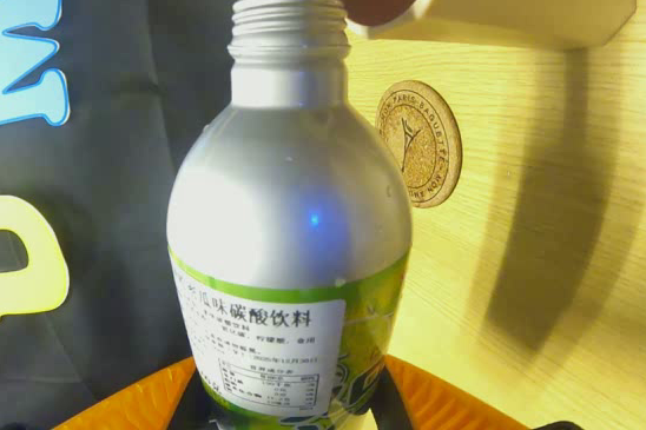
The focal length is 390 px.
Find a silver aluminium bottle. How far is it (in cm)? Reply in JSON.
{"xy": [288, 222], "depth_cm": 7.5}
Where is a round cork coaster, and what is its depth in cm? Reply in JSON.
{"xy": [414, 121], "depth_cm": 22.4}
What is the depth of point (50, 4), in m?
0.52
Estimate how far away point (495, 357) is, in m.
0.19
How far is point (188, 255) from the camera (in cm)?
8.4
